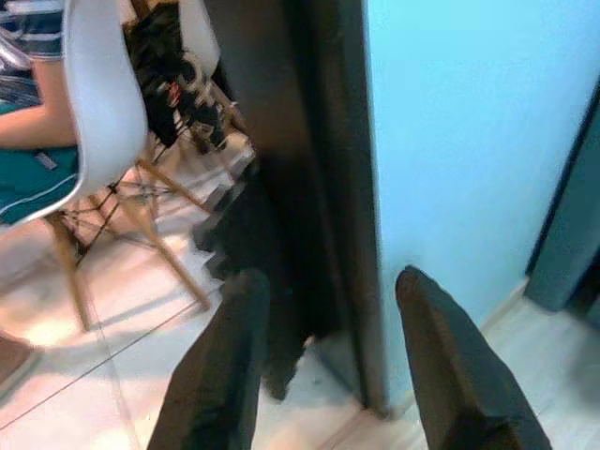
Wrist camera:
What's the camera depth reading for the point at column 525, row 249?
Depth: 762 millimetres.
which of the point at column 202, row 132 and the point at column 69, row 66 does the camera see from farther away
I'd go with the point at column 202, row 132.
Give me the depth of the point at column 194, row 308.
Depth: 1034 millimetres.
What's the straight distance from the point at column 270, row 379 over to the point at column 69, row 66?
~653 millimetres
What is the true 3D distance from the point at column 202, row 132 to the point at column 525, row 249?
They're about 813 millimetres apart.
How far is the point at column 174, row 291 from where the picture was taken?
Estimated at 1089 millimetres.
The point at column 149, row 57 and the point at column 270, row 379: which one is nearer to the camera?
The closer one is the point at column 270, row 379.
